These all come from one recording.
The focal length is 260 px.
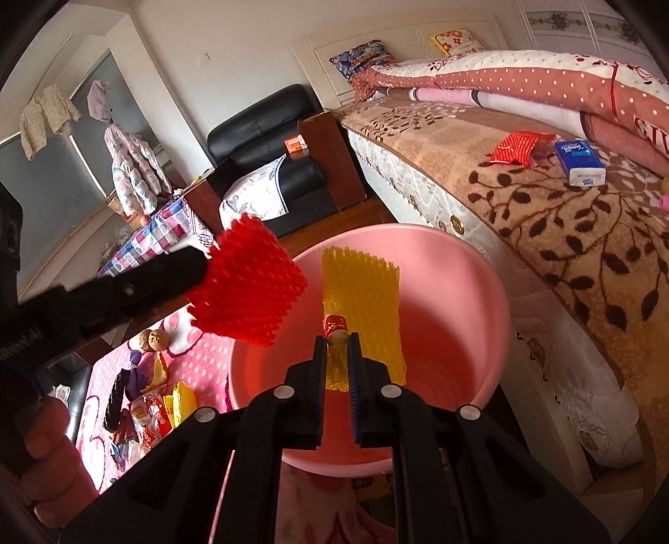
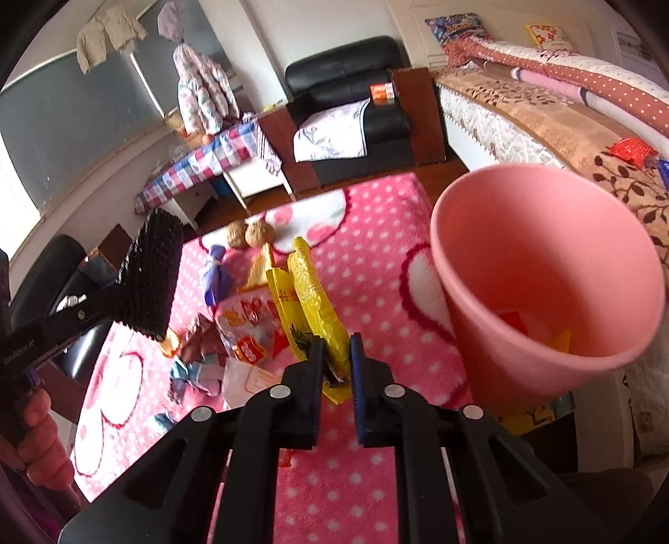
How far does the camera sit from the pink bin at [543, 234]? roughly 22.8 centimeters
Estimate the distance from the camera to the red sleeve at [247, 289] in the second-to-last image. roughly 12.2 centimeters
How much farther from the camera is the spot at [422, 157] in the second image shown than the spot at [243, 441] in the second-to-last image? 114.6 centimeters
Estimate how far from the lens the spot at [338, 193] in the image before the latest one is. roughly 132.8 centimeters
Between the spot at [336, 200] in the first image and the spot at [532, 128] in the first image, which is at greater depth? the spot at [336, 200] in the first image
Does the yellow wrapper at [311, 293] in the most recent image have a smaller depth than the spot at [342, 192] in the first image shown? yes
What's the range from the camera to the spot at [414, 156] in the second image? roughly 120.9 centimeters
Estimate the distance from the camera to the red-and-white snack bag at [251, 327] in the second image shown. roughly 19.8 centimeters
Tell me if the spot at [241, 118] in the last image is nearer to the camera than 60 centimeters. no
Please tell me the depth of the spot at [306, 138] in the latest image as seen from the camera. roughly 117.4 centimeters
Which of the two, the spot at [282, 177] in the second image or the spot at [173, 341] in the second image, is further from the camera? the spot at [282, 177] in the second image
